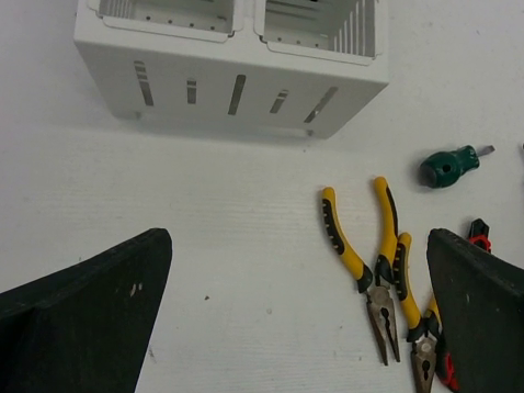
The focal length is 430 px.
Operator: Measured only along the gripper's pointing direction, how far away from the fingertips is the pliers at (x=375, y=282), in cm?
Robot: Roughly 9 cm
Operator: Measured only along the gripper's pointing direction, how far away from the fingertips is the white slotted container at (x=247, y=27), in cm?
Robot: Roughly 15 cm
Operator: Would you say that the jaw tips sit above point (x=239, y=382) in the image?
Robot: Yes
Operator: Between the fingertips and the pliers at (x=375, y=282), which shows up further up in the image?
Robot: The fingertips
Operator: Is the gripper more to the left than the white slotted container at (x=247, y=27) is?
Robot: No
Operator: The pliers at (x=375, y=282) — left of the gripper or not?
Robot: No
